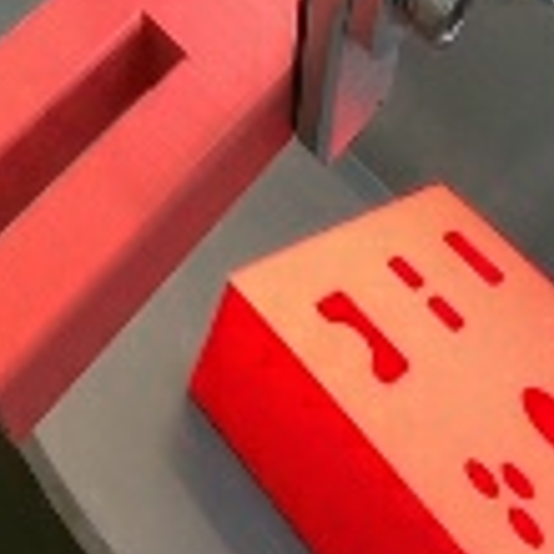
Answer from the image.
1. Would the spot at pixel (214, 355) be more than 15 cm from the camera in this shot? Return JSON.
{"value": true}
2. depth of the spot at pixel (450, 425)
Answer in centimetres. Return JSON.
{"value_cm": 34.1}
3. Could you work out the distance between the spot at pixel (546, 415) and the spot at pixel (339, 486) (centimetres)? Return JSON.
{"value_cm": 13.5}
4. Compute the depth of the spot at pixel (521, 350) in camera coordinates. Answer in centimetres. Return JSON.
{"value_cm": 41.7}
